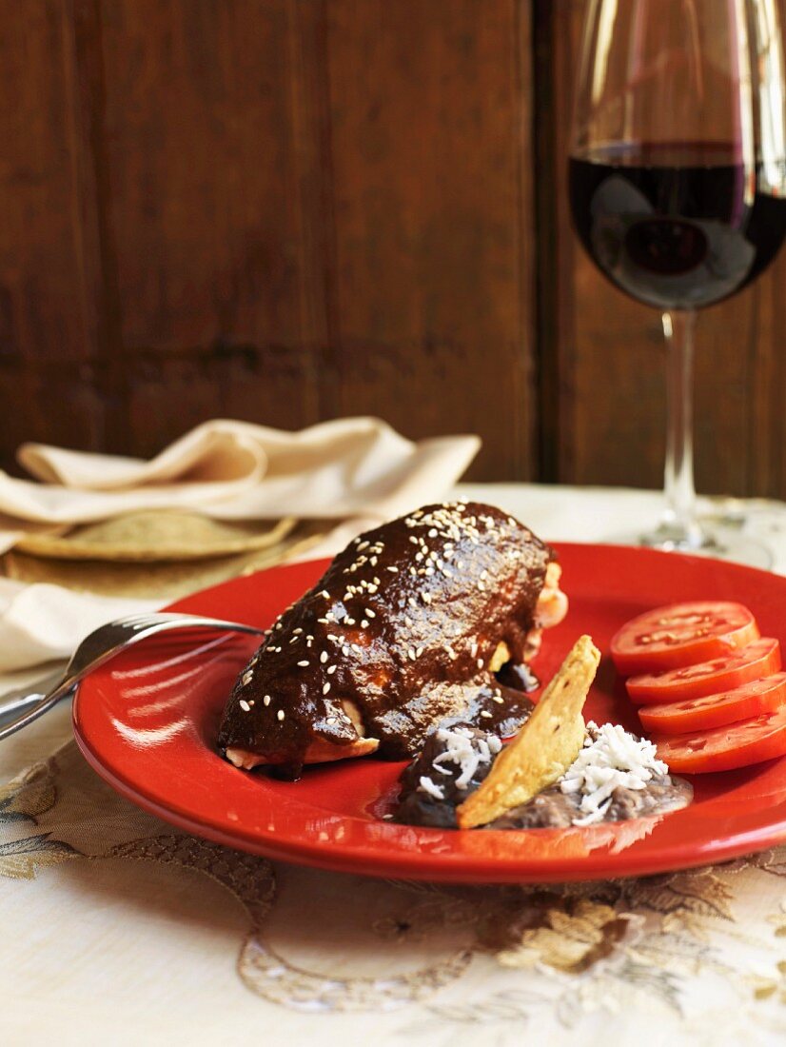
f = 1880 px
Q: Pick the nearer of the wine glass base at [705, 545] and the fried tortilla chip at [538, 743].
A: the fried tortilla chip
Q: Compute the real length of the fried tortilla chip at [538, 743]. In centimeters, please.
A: 6.0 cm
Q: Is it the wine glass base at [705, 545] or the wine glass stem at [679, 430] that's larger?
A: the wine glass stem
